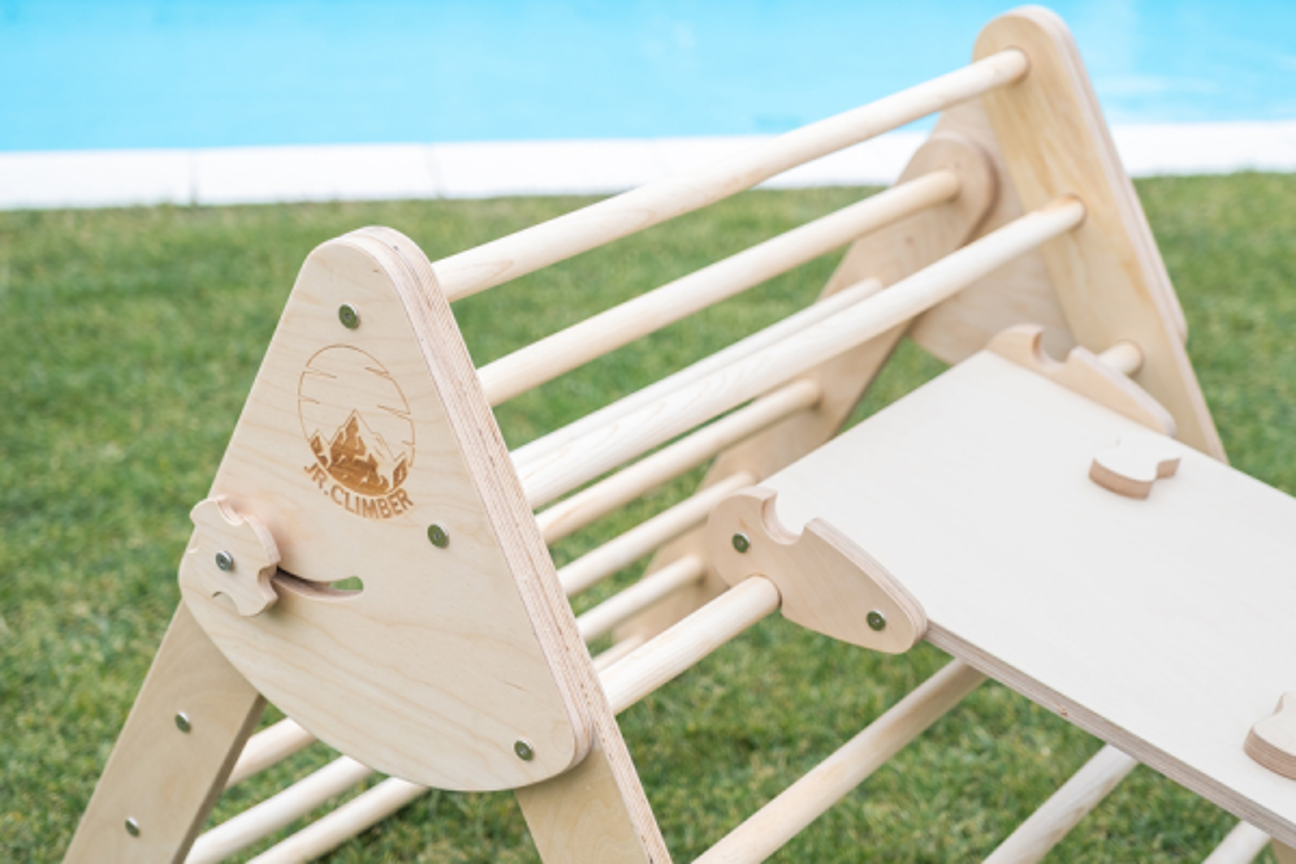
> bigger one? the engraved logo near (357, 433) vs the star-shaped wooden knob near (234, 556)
The engraved logo
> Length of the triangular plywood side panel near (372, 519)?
About 0.34 metres
